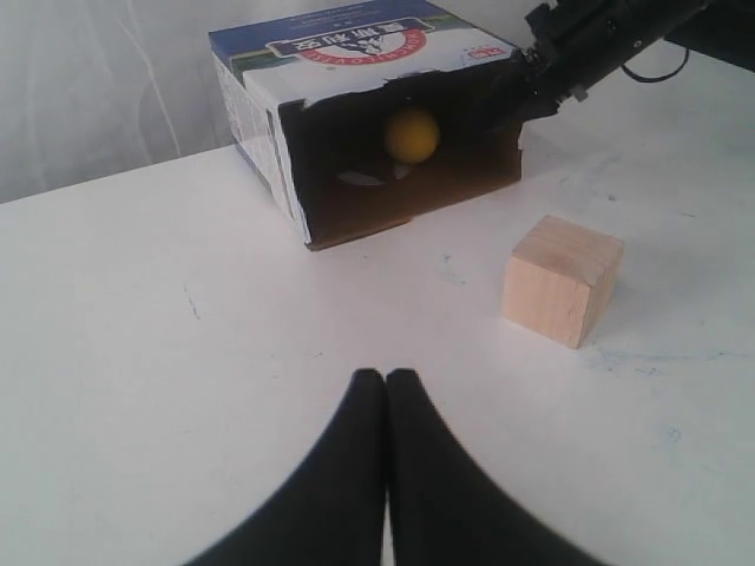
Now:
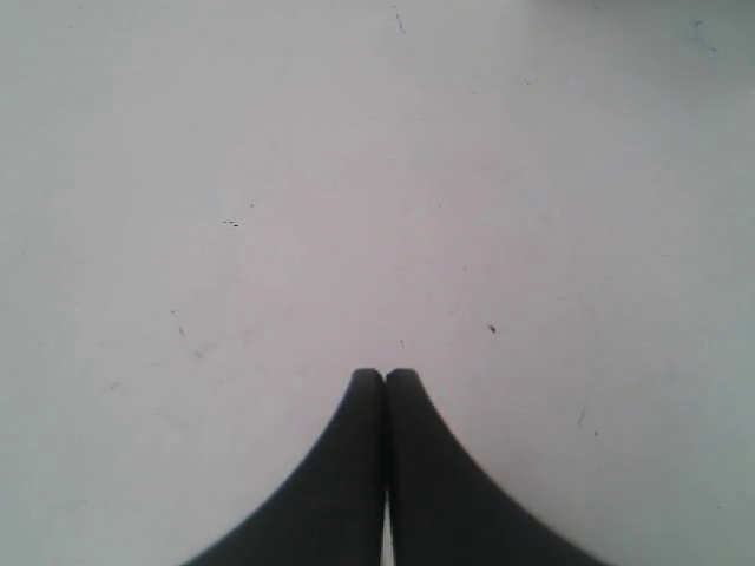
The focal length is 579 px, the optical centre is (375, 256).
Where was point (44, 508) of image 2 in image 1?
out of view
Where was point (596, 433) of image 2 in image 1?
out of view
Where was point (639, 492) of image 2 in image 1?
out of view
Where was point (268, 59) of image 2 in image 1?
[76, 388]
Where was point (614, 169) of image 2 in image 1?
hidden
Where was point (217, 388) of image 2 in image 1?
out of view
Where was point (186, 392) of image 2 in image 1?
out of view
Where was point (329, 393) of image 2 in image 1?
out of view
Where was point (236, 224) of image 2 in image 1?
out of view
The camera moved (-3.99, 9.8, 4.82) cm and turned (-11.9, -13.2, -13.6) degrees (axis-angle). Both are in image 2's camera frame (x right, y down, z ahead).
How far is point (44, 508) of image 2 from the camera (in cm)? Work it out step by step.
Match in image 1: out of view, so can't triangulate
Depth by eye ~ 20.5 cm
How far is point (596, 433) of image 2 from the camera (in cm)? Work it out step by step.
Match in image 1: out of view, so can't triangulate
Depth by eye ~ 21.6 cm
